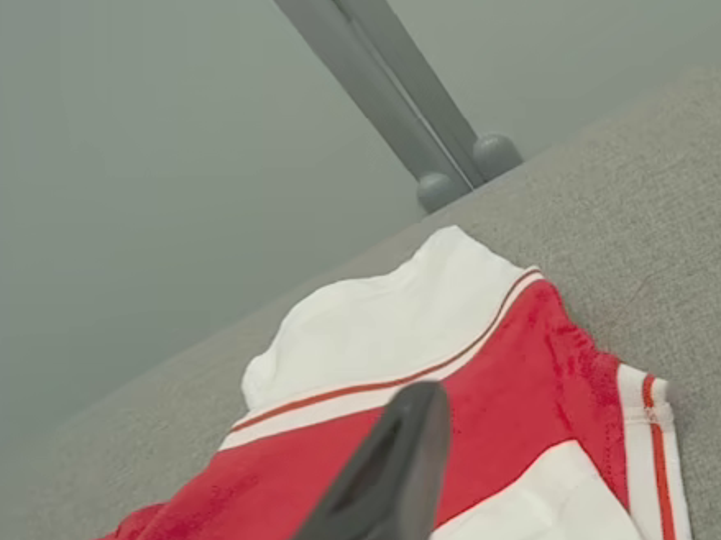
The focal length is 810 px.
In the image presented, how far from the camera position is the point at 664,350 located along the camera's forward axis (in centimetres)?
25.8

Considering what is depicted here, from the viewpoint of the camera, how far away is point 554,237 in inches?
13.70

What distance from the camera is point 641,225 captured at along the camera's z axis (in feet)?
1.040

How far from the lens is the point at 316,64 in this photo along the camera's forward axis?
27.84 inches

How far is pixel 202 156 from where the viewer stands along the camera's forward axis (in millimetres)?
753

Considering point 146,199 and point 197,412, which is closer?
point 197,412

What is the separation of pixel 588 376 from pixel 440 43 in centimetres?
50.0

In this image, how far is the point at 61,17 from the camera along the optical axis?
692mm

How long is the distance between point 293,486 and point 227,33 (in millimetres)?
469

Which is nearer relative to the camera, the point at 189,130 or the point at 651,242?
the point at 651,242

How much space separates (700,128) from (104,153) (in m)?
0.539

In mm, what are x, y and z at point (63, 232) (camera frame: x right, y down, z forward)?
(-249, -30, 794)

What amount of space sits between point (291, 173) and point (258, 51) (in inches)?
4.25

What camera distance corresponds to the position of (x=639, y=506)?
21.9 cm

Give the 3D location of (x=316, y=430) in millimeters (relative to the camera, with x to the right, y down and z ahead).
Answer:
(-17, 64, 333)

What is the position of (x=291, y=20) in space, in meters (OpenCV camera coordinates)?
(-0.049, -0.195, 0.687)

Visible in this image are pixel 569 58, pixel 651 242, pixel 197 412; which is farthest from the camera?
pixel 569 58

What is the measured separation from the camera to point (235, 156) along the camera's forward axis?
753 mm

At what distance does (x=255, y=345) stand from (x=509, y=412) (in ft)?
0.687

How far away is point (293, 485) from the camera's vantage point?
318 mm

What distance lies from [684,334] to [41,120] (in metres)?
0.611

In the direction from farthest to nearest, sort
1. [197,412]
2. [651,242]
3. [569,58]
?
[569,58], [197,412], [651,242]
